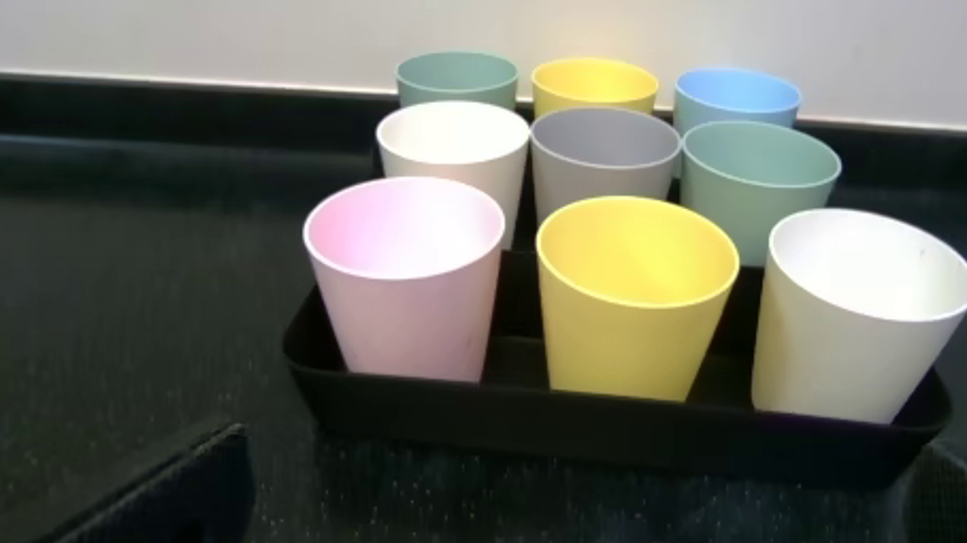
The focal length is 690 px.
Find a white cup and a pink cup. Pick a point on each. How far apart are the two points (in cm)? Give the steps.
White cup: at (872, 290), depth ≈ 28.9 cm
Pink cup: at (403, 231), depth ≈ 30.1 cm
Offset in the image plane ≈ 20.1 cm
Depth offset = 30.1 - 28.9 = 1.2 cm
Total distance = √(offset in the image plane² + depth offset²) = √(20.1² + 1.2²) = 20.1 cm
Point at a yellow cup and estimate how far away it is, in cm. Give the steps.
Pixel: (635, 256)
Edges: (624, 395), (643, 198)
Apparent span = √((643 - 624)² + (395 - 198)²) = 198 px
True span ≈ 8.5 cm
Depth = focal length × true span / apparent span = 690 × 8.5 / 198 = 29.6 cm
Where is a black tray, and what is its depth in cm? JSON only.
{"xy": [503, 416], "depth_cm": 27.1}
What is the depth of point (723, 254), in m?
0.27
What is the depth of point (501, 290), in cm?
33.9
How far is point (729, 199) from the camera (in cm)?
32.9
